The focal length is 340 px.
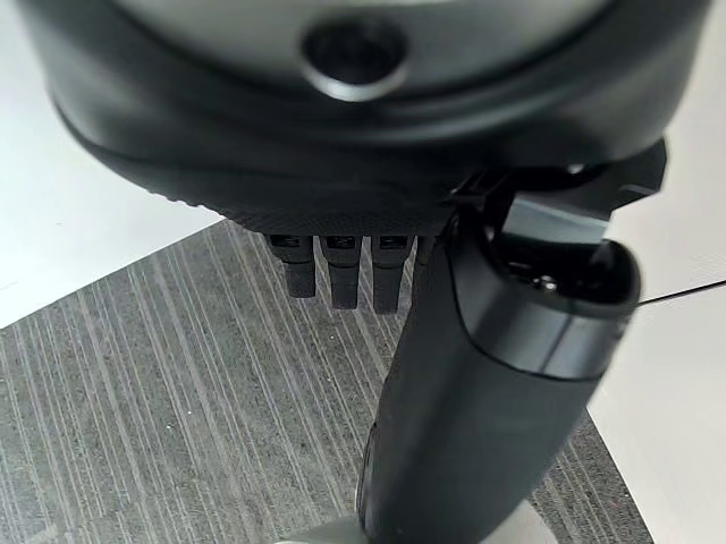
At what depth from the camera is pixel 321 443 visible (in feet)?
1.795

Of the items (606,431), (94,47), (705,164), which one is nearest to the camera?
(94,47)

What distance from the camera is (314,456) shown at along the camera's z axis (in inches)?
21.51

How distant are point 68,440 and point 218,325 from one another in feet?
1.057

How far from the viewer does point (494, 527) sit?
75mm

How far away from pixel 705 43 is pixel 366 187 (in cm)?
21.0

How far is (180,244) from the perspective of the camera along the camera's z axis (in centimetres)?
60.2

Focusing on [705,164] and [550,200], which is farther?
[705,164]

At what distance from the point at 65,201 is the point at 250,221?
529 mm

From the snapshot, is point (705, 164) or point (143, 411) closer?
point (705, 164)

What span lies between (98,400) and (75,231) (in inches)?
11.24

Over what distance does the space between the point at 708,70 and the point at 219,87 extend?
0.754 feet

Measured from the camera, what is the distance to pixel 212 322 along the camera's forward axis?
0.579 m

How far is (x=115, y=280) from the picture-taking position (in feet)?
1.969

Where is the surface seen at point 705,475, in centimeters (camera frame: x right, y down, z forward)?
(29.7, 17.2, 30.5)

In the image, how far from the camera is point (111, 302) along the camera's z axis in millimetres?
596

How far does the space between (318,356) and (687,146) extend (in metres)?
0.499

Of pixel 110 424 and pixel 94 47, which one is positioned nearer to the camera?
pixel 94 47

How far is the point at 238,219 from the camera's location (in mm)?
81

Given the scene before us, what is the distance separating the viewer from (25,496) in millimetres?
572

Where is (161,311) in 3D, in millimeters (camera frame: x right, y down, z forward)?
(-373, 41, 587)

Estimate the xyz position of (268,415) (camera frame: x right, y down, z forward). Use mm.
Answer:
(-180, 209, 557)

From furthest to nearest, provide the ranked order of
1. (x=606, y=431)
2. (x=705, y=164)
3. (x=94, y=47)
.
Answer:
(x=606, y=431) > (x=705, y=164) > (x=94, y=47)
